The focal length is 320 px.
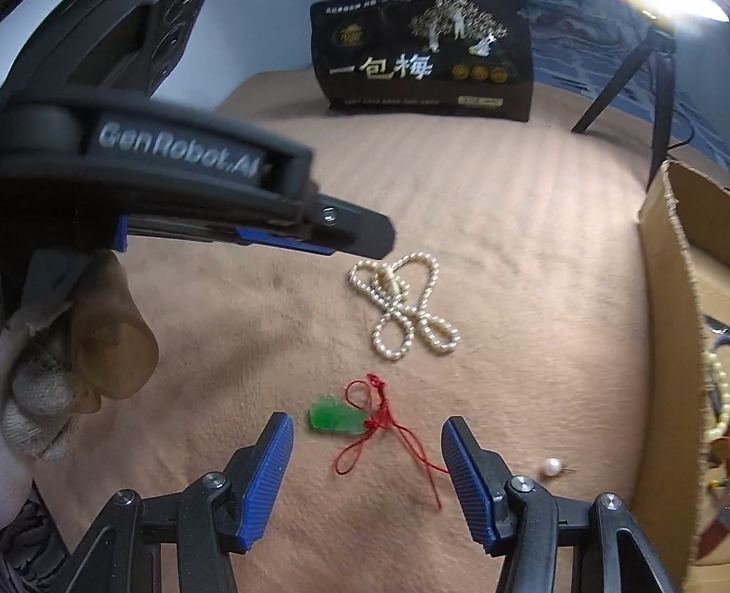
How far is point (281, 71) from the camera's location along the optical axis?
49.9 cm

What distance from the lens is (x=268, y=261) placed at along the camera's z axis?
22.3 cm

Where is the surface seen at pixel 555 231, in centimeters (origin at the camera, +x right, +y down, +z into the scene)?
(13.1, -4.9, 19.2)

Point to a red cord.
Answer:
[372, 423]

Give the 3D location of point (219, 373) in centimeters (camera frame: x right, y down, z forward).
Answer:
(-9.0, 4.6, 18.0)

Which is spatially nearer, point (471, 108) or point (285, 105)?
point (471, 108)

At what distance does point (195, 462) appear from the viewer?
15.1 cm

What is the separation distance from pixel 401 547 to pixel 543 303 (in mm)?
149

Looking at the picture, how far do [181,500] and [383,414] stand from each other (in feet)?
0.340

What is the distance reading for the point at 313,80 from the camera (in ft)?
1.443

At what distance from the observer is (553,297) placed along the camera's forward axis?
0.542ft

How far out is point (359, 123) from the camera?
0.318 m

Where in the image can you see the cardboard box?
[670, 338]

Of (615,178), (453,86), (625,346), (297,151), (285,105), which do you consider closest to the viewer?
(297,151)

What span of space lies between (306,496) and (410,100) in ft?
1.200

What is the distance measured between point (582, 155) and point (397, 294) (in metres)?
0.246

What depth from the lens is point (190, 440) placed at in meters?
0.159

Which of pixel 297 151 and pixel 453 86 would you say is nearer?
pixel 297 151

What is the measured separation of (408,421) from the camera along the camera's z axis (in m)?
0.144
